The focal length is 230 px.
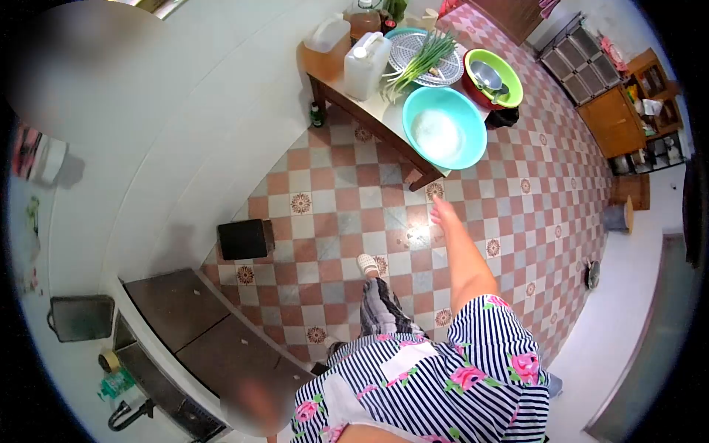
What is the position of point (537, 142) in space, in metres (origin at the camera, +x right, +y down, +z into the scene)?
(1.731, -0.641, 1.570)

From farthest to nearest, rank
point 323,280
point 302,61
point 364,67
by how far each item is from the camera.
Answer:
point 323,280
point 302,61
point 364,67

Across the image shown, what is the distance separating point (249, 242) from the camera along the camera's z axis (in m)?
1.11

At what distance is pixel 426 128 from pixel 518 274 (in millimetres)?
1413

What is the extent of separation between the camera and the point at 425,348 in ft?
0.85

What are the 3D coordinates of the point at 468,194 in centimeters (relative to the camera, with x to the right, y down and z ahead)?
(79.4, -10.4, 145.6)

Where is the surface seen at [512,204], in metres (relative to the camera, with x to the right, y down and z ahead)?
(1.245, -0.038, 1.480)

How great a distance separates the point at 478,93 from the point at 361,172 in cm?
85.4

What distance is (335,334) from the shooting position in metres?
1.29

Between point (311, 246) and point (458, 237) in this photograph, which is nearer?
point (458, 237)

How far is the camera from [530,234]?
1469 millimetres

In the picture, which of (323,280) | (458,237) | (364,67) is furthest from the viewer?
(323,280)

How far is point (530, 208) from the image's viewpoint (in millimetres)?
1495

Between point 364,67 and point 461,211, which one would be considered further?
point 461,211

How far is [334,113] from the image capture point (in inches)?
56.73

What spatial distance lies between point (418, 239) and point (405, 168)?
18.54 inches

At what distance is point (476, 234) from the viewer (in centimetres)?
138.5

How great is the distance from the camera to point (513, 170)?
1518 mm

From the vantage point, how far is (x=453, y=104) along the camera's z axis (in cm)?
84.2

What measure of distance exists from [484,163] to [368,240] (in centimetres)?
106.3

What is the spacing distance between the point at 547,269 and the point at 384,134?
1.88 metres

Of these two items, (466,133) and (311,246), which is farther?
(311,246)

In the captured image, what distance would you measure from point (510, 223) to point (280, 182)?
5.605 feet
